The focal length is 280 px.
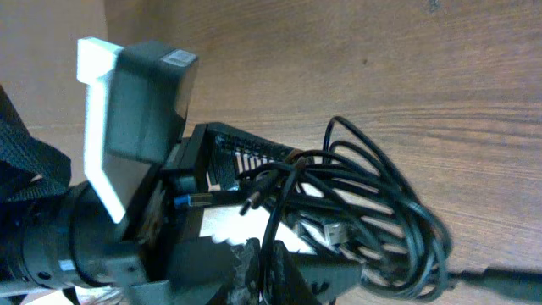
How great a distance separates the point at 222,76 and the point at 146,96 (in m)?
0.375

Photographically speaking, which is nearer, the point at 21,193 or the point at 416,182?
the point at 21,193

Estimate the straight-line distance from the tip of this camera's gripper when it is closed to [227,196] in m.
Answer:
0.056

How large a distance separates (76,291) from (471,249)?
0.320 meters

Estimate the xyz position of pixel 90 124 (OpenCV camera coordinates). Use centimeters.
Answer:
(-6.7, -1.0, 10.2)

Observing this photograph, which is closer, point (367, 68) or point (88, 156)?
point (88, 156)

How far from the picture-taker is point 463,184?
0.846ft

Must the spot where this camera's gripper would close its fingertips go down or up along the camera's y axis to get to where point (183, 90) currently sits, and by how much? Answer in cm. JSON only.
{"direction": "up", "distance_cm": 5.8}

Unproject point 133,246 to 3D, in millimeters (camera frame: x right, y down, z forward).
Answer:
(-54, 38, 108)

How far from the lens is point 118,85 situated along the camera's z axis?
0.097 meters

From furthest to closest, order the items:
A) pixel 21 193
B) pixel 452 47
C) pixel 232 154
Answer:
pixel 452 47
pixel 232 154
pixel 21 193

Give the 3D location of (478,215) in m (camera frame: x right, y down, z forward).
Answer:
(0.196, 0.060, 0.254)

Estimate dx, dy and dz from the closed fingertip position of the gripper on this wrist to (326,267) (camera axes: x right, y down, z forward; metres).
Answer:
(0.024, 0.012, 0.017)

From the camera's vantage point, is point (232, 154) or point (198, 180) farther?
point (232, 154)

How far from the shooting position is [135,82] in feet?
0.318

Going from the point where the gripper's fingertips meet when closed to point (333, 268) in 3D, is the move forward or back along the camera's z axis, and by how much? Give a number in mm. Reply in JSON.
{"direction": "forward", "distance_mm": 18}

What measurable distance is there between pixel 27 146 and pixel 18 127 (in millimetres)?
10

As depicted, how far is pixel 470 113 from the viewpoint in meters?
0.246

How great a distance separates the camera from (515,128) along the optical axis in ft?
0.748

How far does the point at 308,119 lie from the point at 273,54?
0.105 metres

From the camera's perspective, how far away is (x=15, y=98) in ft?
1.975

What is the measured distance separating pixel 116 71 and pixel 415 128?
27.2 centimetres

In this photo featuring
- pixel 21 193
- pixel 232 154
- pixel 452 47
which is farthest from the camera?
pixel 452 47

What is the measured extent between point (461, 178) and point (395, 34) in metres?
0.155

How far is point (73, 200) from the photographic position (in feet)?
0.452

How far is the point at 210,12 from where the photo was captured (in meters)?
0.453

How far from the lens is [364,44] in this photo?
29.8cm
